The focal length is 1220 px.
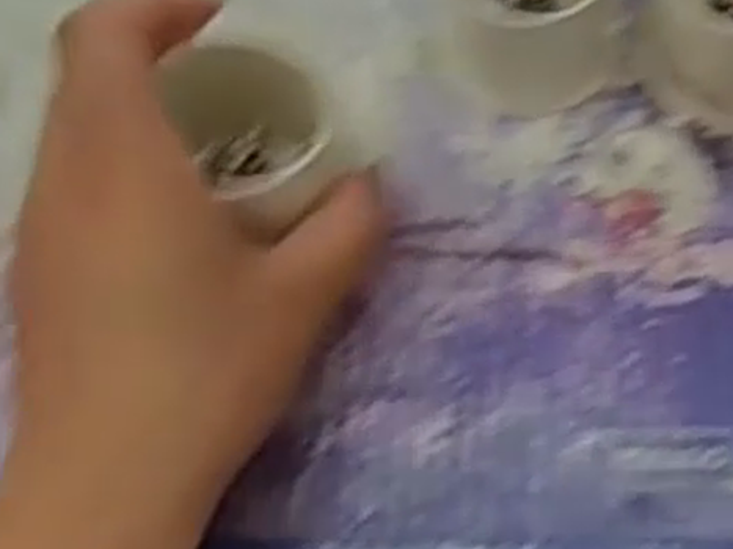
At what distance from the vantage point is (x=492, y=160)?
36.9 cm

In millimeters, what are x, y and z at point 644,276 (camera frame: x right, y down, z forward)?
(81, 1, 346)

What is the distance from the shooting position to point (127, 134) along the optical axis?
0.296m

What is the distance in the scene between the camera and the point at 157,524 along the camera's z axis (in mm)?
282

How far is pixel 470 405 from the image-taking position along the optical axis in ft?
1.128

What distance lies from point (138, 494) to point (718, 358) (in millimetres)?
157

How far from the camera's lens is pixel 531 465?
1.099 ft

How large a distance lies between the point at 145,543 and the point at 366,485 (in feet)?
0.247

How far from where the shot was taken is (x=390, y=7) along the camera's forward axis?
39.3cm

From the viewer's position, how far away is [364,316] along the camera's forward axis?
357mm

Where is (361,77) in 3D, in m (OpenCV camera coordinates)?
(0.000, -0.063, 0.392)

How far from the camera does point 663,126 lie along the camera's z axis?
0.362 m

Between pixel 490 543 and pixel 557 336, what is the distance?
0.060 meters

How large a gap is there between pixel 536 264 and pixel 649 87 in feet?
0.223

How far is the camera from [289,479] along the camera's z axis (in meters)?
0.341

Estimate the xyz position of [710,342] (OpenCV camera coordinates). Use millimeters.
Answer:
(98, 20, 337)
